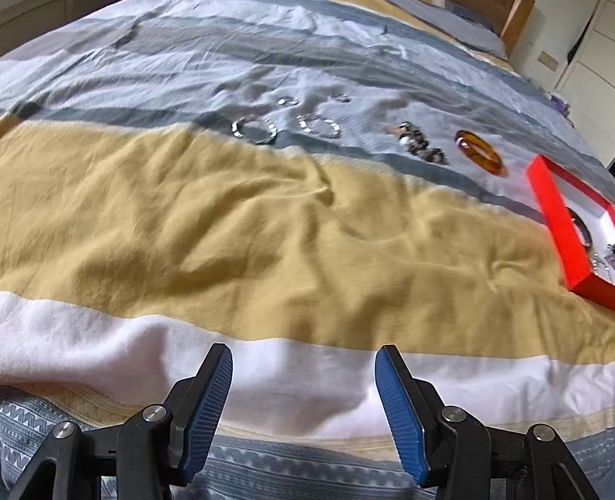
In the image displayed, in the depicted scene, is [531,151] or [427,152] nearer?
[427,152]

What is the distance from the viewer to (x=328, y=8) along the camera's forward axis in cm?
87.0

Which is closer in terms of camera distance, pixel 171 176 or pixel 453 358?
pixel 453 358

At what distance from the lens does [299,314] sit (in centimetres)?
17.1

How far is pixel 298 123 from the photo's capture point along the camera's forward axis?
0.299 meters

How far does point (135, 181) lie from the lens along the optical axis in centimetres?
20.7

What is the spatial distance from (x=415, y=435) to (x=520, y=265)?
0.253m

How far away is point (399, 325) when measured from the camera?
0.178m

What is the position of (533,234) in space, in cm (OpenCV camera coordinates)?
(24.4, -2.0, 28.6)

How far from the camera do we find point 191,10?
567mm

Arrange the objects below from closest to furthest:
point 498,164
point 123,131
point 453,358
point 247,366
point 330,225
point 247,366, point 453,358, point 330,225, point 123,131, point 498,164

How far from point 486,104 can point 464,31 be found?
43.85 inches

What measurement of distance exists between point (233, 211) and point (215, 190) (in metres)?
0.024

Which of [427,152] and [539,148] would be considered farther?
[539,148]

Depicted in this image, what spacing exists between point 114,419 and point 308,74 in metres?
0.423

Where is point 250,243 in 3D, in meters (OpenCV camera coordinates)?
(-0.035, -0.004, 0.197)

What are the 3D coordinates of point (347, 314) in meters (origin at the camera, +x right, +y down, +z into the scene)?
(0.022, 0.035, 0.173)

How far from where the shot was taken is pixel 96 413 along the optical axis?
0.395 ft

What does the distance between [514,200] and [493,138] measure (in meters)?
0.166

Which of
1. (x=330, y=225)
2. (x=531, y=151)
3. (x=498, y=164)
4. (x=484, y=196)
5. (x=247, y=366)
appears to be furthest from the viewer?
(x=531, y=151)

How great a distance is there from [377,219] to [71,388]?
0.747ft

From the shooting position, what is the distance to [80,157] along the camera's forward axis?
0.703 ft

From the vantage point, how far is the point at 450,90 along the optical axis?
0.529 m
